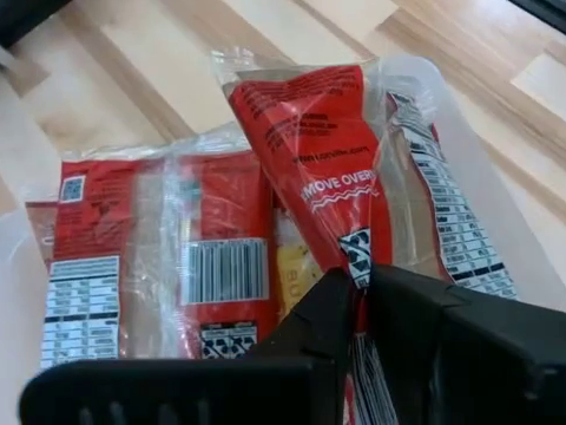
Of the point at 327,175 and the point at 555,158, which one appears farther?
the point at 555,158

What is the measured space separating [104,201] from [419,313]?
0.559ft

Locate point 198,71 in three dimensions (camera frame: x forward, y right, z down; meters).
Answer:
(0.320, -0.068, -0.115)

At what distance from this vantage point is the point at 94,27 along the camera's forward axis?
365 millimetres

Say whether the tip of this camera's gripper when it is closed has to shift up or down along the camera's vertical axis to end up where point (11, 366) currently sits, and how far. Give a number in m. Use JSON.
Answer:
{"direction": "down", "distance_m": 0.086}

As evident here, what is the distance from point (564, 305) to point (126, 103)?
1.120ft

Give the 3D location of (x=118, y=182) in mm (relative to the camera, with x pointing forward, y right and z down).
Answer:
(197, -81, -15)

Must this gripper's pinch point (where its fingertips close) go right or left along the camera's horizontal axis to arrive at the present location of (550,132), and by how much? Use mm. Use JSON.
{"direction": "right", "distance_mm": 158}

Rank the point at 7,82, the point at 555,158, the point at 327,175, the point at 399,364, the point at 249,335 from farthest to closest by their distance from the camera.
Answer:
the point at 7,82 → the point at 555,158 → the point at 249,335 → the point at 327,175 → the point at 399,364

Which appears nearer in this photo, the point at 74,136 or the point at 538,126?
the point at 538,126

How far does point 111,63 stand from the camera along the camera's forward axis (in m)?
0.345

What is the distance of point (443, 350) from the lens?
6.0 cm

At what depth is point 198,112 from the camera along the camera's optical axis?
305 millimetres

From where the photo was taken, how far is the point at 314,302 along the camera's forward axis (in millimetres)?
79

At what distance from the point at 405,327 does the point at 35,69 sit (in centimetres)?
40.9

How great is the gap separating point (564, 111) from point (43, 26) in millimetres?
452

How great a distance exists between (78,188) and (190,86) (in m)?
0.149

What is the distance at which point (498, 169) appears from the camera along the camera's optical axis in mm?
238

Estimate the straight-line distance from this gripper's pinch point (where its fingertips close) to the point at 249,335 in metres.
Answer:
0.071

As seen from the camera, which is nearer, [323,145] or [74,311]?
[323,145]

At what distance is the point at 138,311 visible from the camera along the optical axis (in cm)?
17.6

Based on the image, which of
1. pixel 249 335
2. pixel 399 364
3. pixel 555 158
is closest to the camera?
pixel 399 364

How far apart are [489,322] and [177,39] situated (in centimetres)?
35.1

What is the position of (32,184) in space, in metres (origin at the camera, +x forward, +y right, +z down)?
(0.319, -0.196, -0.022)

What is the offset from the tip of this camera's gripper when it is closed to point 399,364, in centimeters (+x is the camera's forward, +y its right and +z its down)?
(-3.7, 0.1, 0.9)

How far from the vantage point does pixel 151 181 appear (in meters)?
0.194

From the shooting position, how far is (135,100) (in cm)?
32.5
